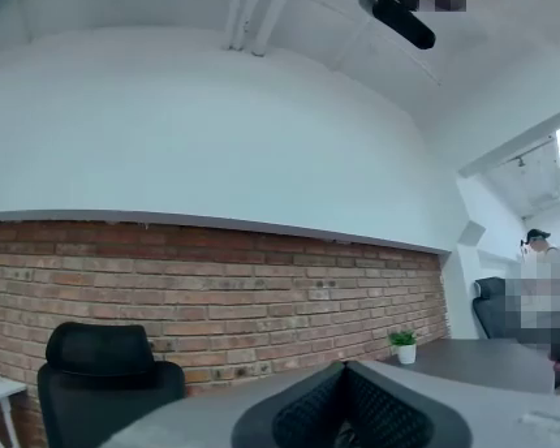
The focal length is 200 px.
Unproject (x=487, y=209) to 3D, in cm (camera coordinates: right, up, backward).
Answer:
(291.2, 37.2, -185.2)

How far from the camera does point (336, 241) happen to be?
101.2cm

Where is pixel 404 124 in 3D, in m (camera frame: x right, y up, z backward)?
(1.187, 1.086, -1.682)

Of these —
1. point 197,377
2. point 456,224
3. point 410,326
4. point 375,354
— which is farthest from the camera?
point 456,224

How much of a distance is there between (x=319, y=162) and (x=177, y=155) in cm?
66.2

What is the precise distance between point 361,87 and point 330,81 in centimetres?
42.8

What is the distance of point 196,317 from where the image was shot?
0.709 m

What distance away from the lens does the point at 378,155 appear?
124.4 cm

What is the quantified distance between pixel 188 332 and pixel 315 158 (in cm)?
98.6

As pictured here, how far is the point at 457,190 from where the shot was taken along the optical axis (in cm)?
114.8

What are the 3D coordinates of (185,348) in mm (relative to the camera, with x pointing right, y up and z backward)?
(-380, -440, -648)

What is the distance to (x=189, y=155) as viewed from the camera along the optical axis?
833 mm

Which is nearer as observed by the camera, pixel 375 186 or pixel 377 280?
pixel 377 280

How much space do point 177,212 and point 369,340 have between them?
1.031m

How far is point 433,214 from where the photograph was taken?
1204mm

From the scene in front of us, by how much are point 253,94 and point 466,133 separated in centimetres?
177.2

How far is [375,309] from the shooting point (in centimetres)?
89.6

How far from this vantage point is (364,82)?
1.713 m

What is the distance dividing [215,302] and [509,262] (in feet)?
12.413

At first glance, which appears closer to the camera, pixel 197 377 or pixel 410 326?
pixel 197 377

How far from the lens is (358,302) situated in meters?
0.890

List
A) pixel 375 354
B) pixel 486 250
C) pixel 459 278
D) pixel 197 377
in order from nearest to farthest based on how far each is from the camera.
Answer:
pixel 197 377
pixel 375 354
pixel 459 278
pixel 486 250

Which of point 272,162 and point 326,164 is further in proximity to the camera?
point 326,164
